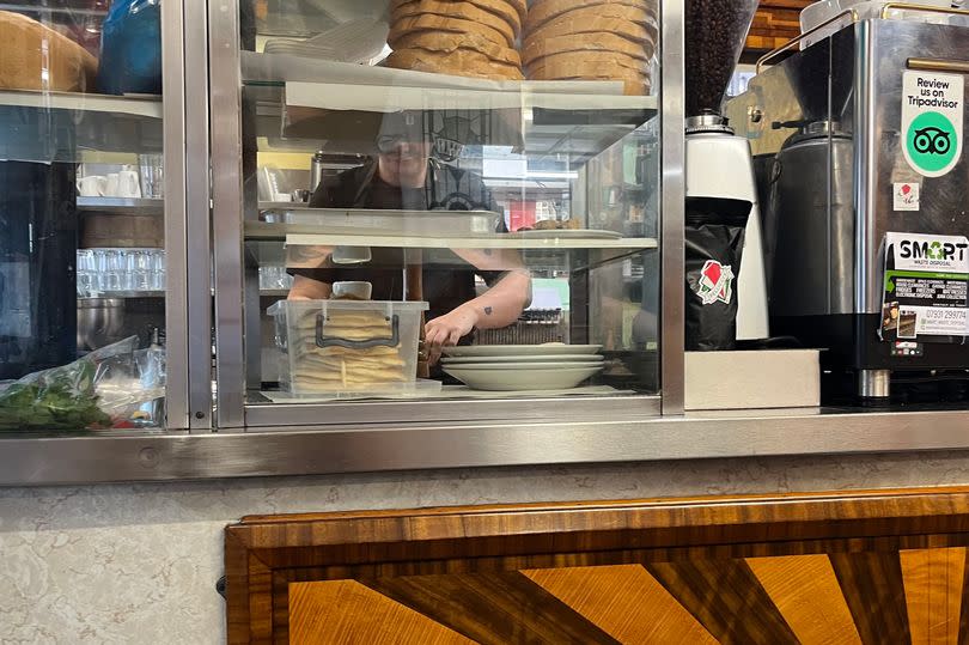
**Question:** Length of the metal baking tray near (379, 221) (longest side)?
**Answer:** Roughly 0.35 m at its longest.

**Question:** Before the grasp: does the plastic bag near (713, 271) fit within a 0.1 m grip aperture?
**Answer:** Yes.

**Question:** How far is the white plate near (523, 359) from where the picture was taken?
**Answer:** 1.91 m, roughly.

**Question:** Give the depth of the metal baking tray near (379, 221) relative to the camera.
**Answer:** About 1.89 m from the camera.

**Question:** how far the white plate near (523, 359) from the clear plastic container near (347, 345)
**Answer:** Just about 0.26 m.

